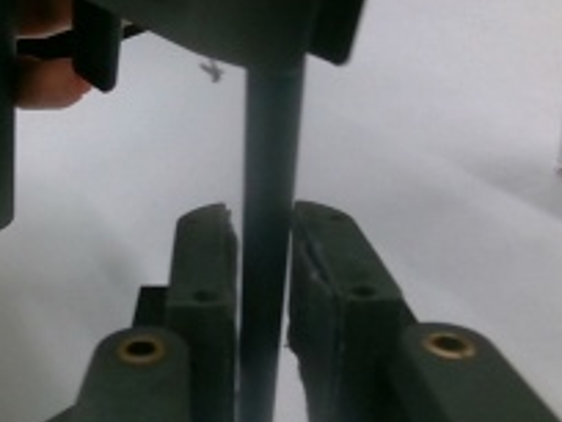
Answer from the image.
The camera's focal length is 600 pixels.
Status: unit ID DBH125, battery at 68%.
Input: Which one is more distant from the lens: pixel (442, 238) or pixel (122, 114)?
Output: Pixel (122, 114).
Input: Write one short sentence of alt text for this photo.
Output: A close view of dark gripper jaws on either side of a dark upright rod, with fingertips at the upper left.
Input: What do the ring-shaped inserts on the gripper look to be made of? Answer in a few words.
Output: Brass-coloured metal
Input: Work out how far pixel (442, 238) is from pixel (282, 34).
Output: Around 17.5cm.
Input: Which one is deeper in the image, pixel (147, 144) or pixel (538, 150)?
Output: Pixel (147, 144).
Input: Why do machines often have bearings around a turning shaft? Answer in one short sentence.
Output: Bearings support the shaft and cut friction so that it turns smoothly.
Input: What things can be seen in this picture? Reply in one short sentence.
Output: There are two dark gripper jaws, a dark upright rod joined to a dark object above, part of a person's fingers, and a pale background.
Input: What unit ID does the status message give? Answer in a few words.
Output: DBH125
Input: Order the point @ (268, 164) and pixel (469, 119) by distance to the camera: which is closest?
Output: The point @ (268, 164).
